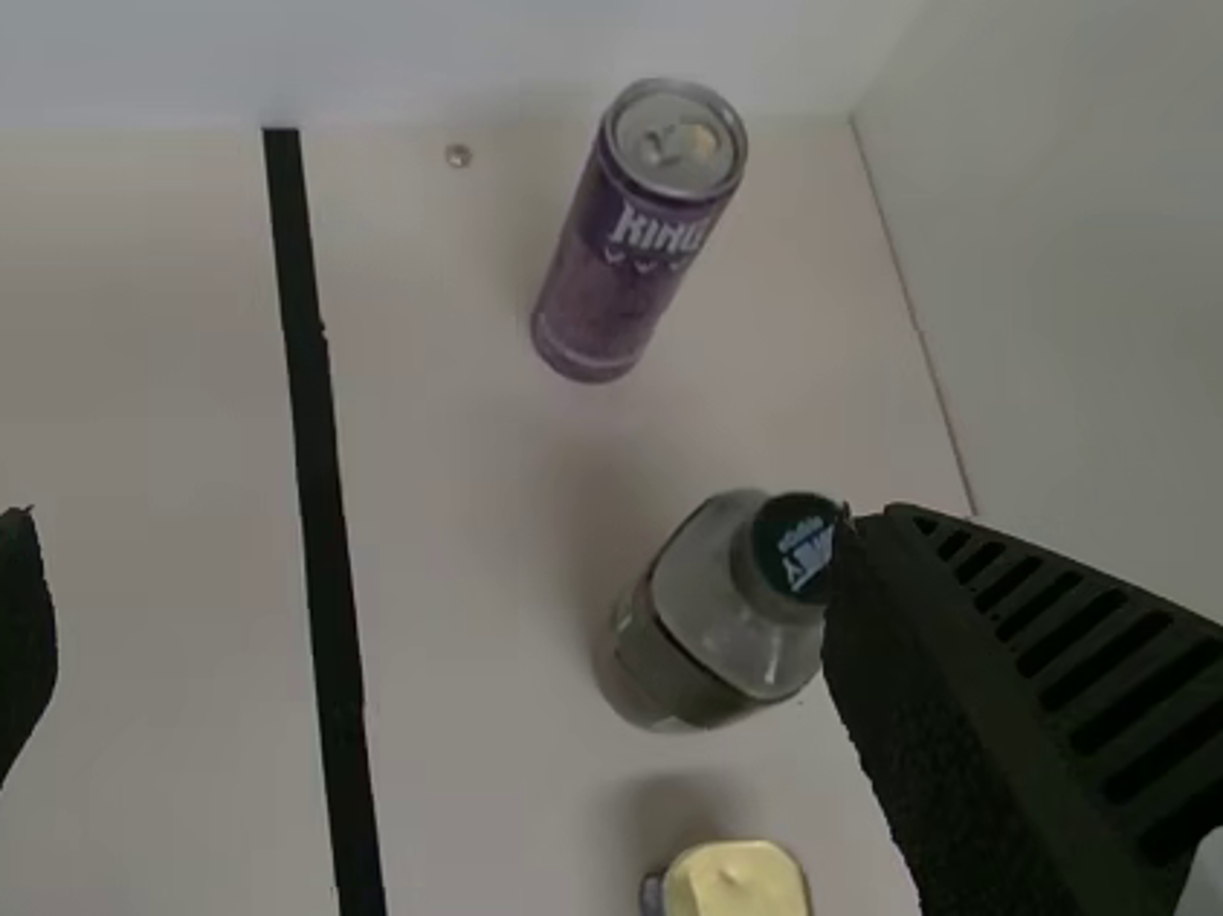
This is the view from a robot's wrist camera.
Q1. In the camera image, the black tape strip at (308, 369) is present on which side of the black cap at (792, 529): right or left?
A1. Left.

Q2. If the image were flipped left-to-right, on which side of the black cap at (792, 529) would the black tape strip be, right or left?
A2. Right.

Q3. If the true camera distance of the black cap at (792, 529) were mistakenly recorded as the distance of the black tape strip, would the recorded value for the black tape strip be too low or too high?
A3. Too low.

